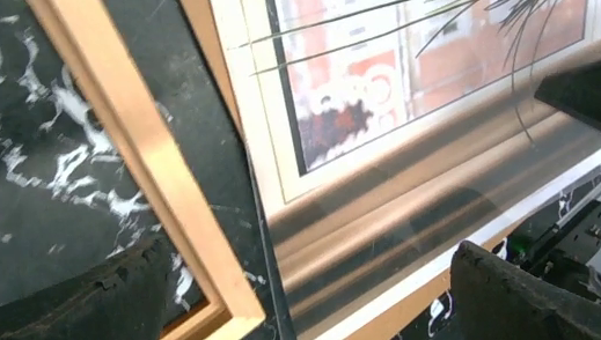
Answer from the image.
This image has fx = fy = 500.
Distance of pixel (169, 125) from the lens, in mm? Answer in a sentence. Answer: In this image, the depth of pixel (169, 125) is roughly 223 mm.
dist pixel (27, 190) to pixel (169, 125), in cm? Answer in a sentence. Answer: A string stretched from pixel (27, 190) to pixel (169, 125) would measure 6.2 cm.
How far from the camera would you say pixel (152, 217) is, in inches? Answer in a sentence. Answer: From the viewpoint of this photo, pixel (152, 217) is 9.1 in away.
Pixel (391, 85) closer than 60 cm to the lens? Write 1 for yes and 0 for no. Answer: 1
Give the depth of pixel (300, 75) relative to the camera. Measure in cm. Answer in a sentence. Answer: The camera sees pixel (300, 75) at a depth of 24.6 cm.
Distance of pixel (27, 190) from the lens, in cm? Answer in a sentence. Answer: The range from the camera to pixel (27, 190) is 19.9 cm.
